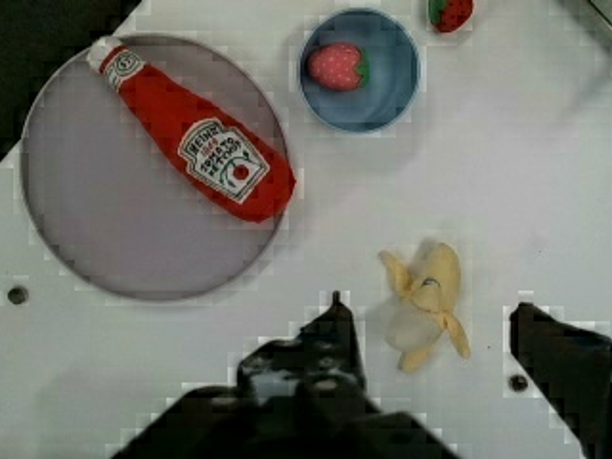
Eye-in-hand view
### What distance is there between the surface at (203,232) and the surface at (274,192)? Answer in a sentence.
The surface at (203,232) and the surface at (274,192) are 9.1 cm apart.

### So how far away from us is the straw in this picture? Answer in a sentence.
This image doesn't seem to have a straw in it.

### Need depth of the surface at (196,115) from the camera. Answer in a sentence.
The distance between the camera and the surface at (196,115) comes out to 51.4 cm.

